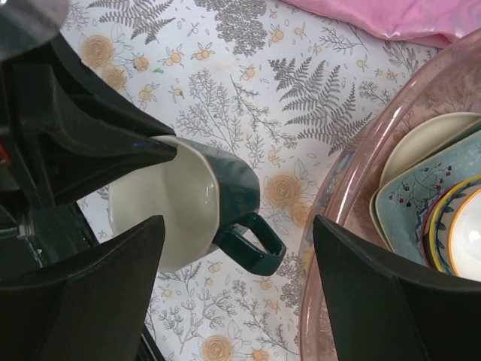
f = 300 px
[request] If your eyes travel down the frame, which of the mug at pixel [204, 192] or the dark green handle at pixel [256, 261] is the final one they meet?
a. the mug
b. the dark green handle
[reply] b
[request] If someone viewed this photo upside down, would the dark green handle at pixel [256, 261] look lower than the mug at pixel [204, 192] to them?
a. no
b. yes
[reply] a
